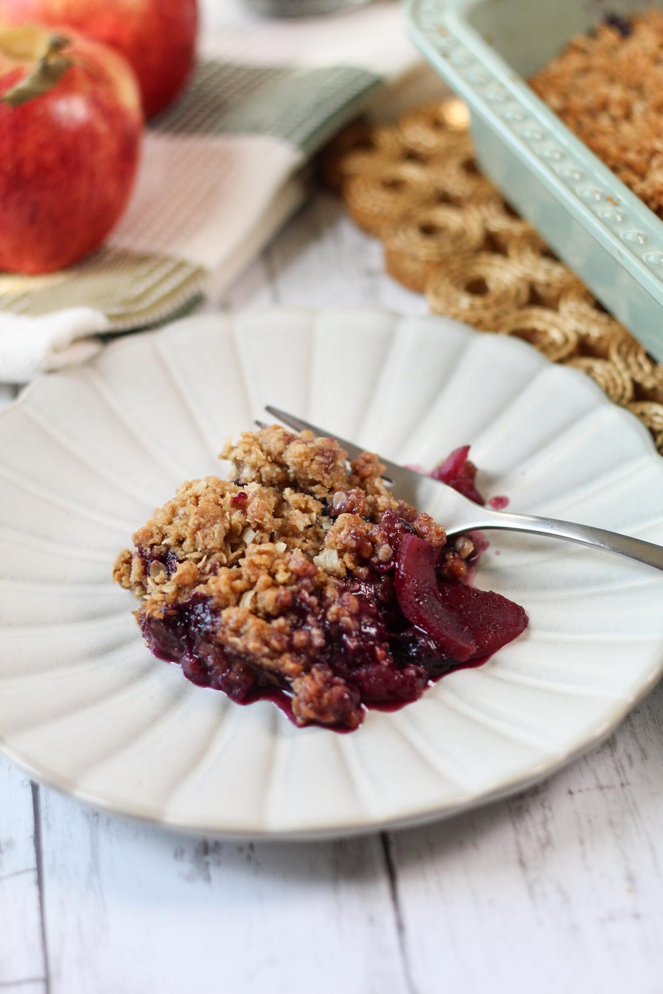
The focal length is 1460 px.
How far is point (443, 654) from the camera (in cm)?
43.2
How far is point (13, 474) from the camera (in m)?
0.500
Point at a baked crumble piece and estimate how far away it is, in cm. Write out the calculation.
Pixel: (310, 581)
Opposite edges: (119, 554), (525, 619)
Size in the image = √((525 - 119)² + (619 - 554)²) = 411 px
Real size ≈ 12.3 cm
Distance from the camera = focal length · real size / size in the image = 1460 · 12.3 / 411 = 43.7 cm
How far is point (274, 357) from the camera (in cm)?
54.5
